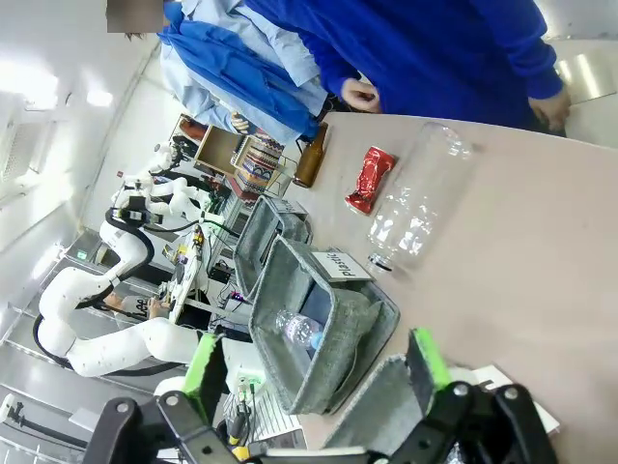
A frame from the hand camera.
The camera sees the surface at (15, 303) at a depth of 287.9cm.
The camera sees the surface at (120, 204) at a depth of 87.7cm.
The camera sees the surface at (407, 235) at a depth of 53.2cm.
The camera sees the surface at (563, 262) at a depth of 29.3cm.
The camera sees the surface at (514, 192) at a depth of 37.8cm.
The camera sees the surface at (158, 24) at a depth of 93.5cm.
